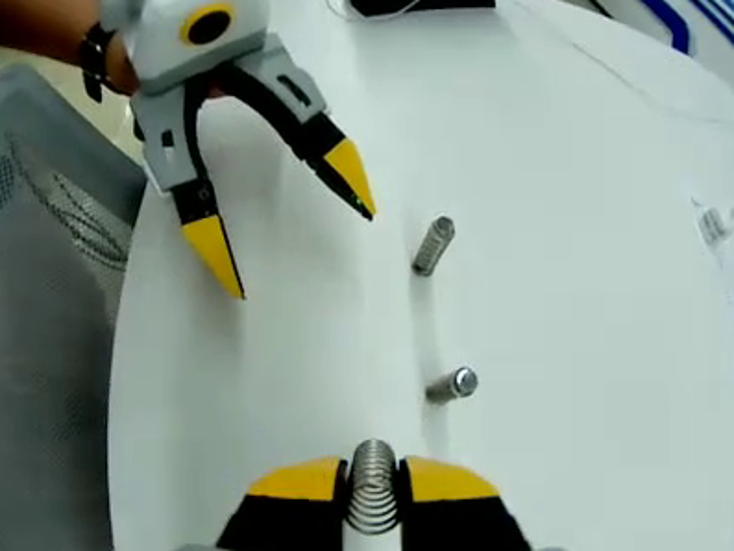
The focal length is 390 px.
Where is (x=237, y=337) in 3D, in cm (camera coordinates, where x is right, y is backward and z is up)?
(-8.3, -23.9, -4.0)

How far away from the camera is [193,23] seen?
0.442 ft

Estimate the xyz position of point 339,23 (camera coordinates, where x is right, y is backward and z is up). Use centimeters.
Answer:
(-3.5, -40.0, 30.5)

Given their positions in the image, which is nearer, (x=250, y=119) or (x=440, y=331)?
(x=440, y=331)

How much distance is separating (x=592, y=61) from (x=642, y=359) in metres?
0.441

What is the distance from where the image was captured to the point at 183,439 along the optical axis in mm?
208

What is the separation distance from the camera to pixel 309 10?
1.350 ft

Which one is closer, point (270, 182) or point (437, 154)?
point (270, 182)

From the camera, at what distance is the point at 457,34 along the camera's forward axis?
415mm

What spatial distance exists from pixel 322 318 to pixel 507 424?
0.141 metres

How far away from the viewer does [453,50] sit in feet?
1.299

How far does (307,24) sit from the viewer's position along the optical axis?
1.292 ft

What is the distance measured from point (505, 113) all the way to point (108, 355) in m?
0.440

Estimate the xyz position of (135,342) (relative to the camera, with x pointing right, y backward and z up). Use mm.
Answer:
(-156, -228, -45)

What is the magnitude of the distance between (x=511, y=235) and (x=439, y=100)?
0.158m

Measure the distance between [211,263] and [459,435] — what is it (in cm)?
17.9

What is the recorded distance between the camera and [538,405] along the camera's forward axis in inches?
9.37

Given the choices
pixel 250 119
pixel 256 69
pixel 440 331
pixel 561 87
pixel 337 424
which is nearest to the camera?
pixel 256 69

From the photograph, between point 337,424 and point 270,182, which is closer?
point 337,424

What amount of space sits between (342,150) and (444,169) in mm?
129

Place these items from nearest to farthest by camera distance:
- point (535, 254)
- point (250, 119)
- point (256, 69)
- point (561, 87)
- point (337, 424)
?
point (256, 69) < point (337, 424) < point (535, 254) < point (250, 119) < point (561, 87)

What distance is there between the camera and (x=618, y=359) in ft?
0.844

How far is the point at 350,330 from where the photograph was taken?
249 millimetres
